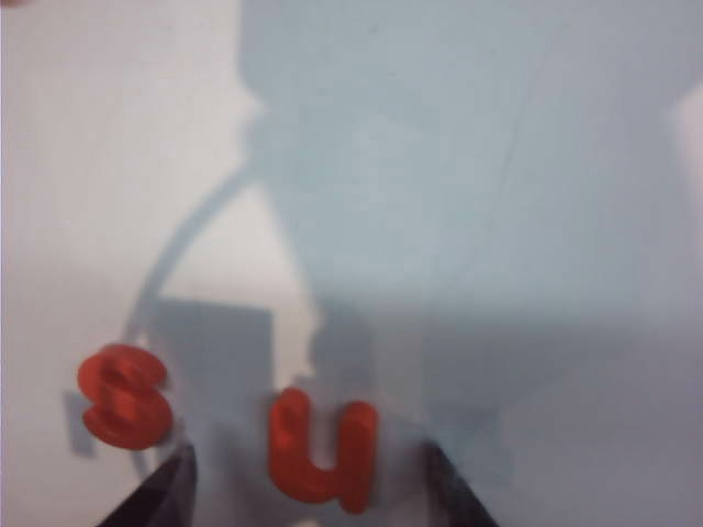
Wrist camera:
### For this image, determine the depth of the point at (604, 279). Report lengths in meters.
~0.085 meters

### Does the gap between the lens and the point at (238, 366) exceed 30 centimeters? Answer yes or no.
no

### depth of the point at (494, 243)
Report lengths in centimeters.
~8.8 centimeters

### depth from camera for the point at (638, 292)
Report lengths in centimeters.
~8.5 centimeters

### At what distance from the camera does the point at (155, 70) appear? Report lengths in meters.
~0.094 meters

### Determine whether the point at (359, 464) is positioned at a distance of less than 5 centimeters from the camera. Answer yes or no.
no

